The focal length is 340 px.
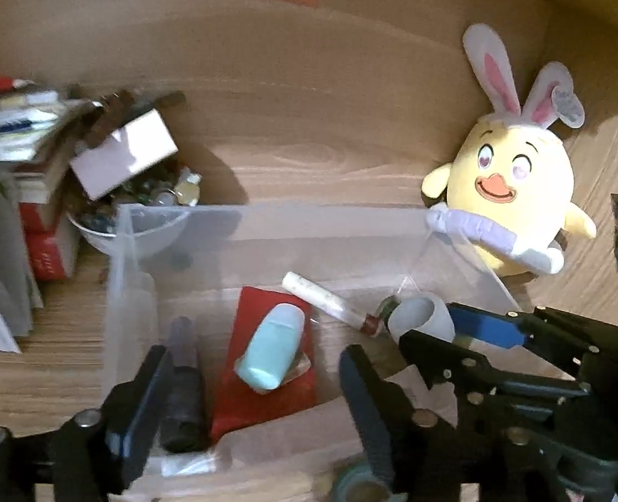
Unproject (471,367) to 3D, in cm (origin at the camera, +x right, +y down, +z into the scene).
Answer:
(7.7, 5.2, 13.8)

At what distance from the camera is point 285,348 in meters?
0.173

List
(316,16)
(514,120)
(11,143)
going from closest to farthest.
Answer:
(11,143) → (316,16) → (514,120)

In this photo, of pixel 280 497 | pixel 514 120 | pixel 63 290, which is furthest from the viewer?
pixel 514 120

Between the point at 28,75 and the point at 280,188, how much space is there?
0.274 meters

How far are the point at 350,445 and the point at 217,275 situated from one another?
16.7 cm

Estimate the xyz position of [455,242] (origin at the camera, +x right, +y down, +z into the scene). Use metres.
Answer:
(0.125, -0.008, 0.270)

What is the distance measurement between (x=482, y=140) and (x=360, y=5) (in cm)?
18.8

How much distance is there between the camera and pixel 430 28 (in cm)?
27.9

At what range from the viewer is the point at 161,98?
209 millimetres

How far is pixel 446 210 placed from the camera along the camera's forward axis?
0.345 metres

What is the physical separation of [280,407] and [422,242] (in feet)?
0.663

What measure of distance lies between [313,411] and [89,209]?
0.201m

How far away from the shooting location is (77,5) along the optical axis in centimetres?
16.4

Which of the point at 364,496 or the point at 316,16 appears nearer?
the point at 364,496

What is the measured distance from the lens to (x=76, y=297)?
21.1cm

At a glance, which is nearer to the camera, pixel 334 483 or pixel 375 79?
pixel 334 483

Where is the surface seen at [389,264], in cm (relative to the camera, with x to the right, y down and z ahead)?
(7.4, 1.2, 30.6)

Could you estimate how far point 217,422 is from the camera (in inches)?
5.79

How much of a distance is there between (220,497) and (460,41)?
0.451 m

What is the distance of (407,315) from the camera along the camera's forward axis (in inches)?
7.95

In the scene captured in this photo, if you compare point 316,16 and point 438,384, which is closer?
point 438,384

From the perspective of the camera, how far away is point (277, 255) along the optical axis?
25.2 cm
